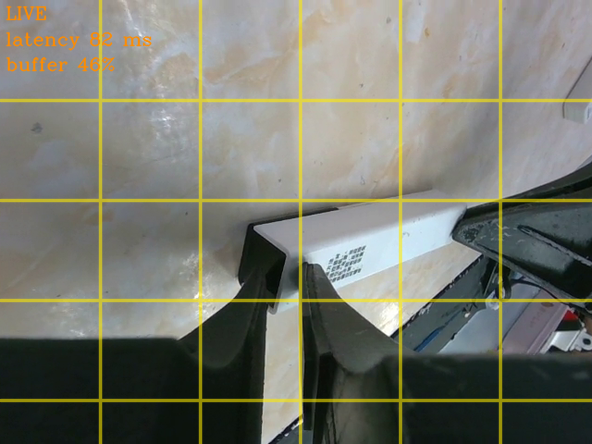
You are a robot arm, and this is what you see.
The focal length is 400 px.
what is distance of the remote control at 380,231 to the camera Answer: 0.176 m
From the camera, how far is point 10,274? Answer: 0.101 m
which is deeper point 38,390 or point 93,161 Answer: Point 93,161
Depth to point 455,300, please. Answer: 0.418 m
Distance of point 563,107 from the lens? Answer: 0.375 m
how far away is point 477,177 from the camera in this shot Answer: 0.303 m
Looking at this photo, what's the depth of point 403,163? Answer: 0.217 m
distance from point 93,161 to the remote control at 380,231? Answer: 0.117 m
